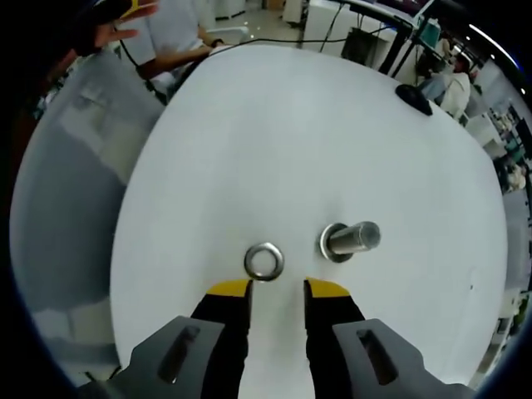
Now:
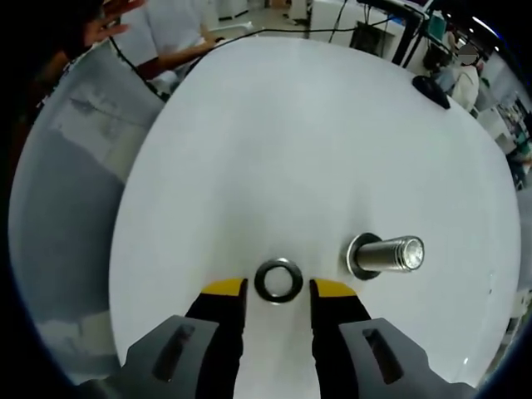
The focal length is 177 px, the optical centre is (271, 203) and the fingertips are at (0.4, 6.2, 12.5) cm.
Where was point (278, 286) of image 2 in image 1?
[263, 266]
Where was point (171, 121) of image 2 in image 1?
[172, 124]
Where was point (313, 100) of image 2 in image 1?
[301, 109]
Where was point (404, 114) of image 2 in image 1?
[385, 122]
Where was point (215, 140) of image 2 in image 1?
[212, 143]
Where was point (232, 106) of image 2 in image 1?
[228, 112]
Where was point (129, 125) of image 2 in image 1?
[129, 124]
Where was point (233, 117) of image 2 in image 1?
[229, 123]
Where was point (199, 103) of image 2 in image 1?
[199, 108]
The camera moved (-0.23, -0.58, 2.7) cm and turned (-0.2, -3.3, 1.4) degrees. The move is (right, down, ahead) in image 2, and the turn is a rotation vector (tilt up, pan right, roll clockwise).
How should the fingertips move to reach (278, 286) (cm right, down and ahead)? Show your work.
Same point in image 1: (263, 266)
Lens distortion: too large to triangulate
Estimated depth: about 11.9 cm
Right of the camera: about 0.5 cm
Down from the camera: about 6.1 cm
Offset = (right, down, depth) - fingertips = (0.5, 6.1, 11.9) - (0.4, 6.2, 12.5) = (0.1, -0.1, -0.6) cm
Is that point where the fingertips would close? yes
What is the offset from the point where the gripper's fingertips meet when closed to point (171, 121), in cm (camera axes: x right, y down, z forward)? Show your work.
Same point in image 1: (172, 124)
Lens distortion: too large to triangulate
Estimated depth: about 17.3 cm
Right of the camera: about -12.2 cm
Down from the camera: about -9.9 cm
Offset = (right, down, depth) - fingertips = (-12.2, -9.9, 17.3) - (0.4, 6.2, 12.5) = (-12.6, -16.1, 4.8) cm
Is that point where the fingertips would close? no
